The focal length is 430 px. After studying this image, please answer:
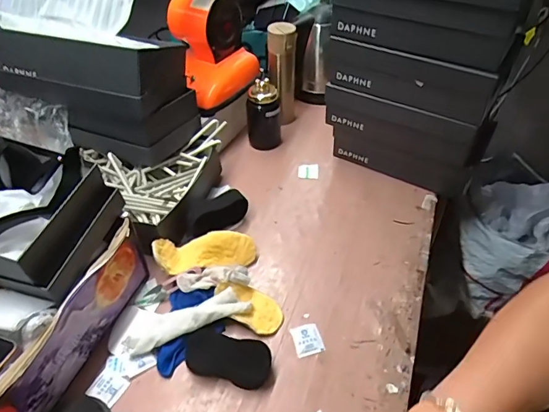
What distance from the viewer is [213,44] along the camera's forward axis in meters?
0.891

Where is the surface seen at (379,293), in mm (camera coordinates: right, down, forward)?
(178, 148, 722)

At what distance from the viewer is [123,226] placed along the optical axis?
2.140ft

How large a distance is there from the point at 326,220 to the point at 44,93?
0.575 metres

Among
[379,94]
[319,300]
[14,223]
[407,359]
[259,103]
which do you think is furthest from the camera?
[259,103]

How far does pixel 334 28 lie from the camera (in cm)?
77.5

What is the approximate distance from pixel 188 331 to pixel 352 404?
0.263 metres

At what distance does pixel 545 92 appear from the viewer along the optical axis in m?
0.973

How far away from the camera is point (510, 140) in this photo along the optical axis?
107.2 cm

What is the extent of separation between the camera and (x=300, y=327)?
687 millimetres

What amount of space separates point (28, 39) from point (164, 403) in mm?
629

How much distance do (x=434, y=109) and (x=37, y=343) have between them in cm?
72.1

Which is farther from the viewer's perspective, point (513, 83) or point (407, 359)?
point (513, 83)

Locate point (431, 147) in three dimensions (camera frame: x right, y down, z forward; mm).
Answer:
(297, -111, 809)

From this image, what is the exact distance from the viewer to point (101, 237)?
64.7 cm

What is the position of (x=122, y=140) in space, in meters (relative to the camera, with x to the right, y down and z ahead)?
(-0.278, -0.120, 0.780)

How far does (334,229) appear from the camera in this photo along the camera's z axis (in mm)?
835

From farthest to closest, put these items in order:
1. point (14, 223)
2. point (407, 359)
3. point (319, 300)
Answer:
point (319, 300)
point (407, 359)
point (14, 223)

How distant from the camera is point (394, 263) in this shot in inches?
29.98

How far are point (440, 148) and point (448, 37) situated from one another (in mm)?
204

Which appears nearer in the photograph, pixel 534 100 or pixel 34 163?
pixel 34 163
